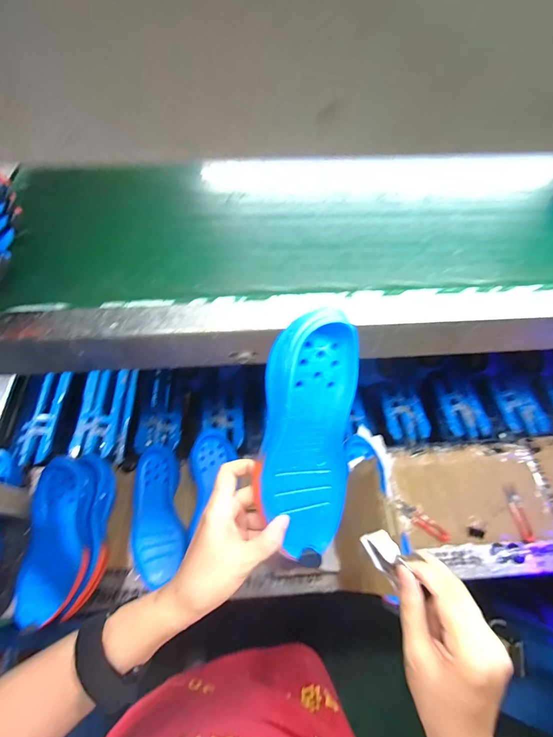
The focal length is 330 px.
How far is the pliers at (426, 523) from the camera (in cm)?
60.7
